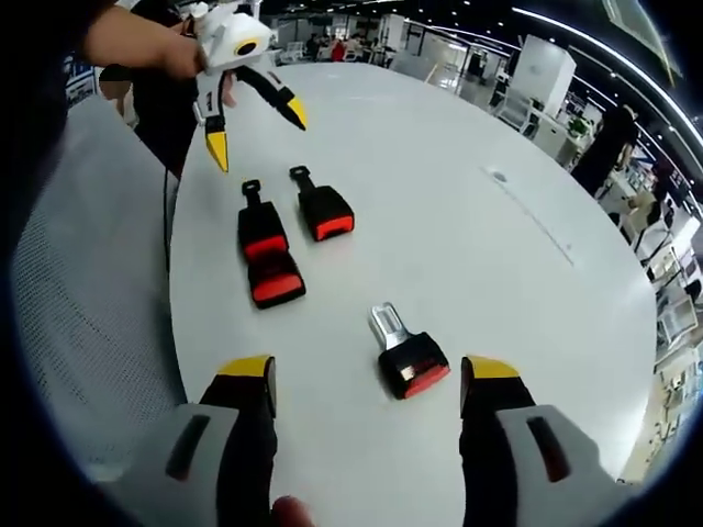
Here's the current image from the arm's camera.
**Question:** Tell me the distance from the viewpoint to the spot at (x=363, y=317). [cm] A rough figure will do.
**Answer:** It's roughly 22 centimeters from the lens.

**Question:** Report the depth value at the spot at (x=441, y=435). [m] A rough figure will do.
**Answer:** Estimated at 0.15 meters.

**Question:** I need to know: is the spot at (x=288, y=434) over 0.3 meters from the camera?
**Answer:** Nope

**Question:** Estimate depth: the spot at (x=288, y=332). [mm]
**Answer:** It's 198 millimeters away.

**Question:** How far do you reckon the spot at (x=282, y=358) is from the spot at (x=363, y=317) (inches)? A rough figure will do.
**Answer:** Around 3 inches, point to point.

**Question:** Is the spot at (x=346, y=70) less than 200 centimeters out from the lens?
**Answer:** Yep

